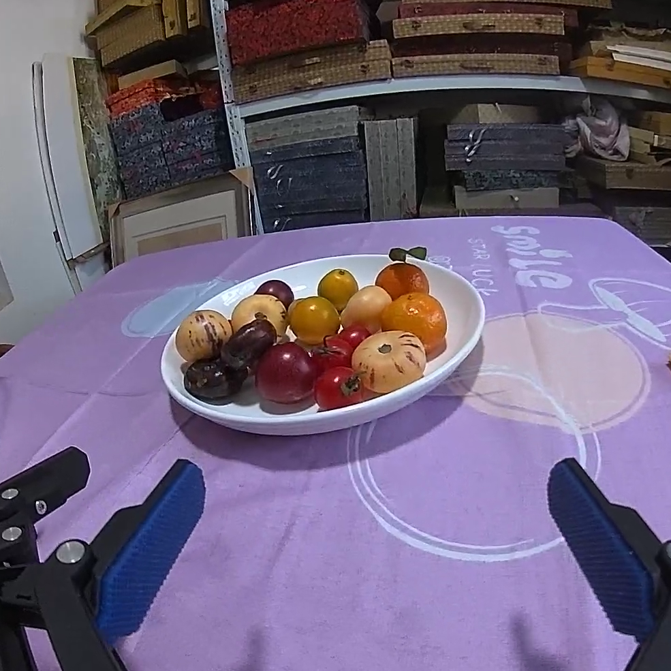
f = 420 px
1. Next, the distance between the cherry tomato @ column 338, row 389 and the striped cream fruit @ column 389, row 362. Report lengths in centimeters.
3.6 centimeters
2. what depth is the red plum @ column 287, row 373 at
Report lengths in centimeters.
26.2 centimeters
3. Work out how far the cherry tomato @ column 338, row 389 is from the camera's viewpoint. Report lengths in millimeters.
245 millimeters
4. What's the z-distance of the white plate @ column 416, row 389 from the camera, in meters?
0.233 meters
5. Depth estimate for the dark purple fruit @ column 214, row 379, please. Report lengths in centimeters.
27.6 centimeters
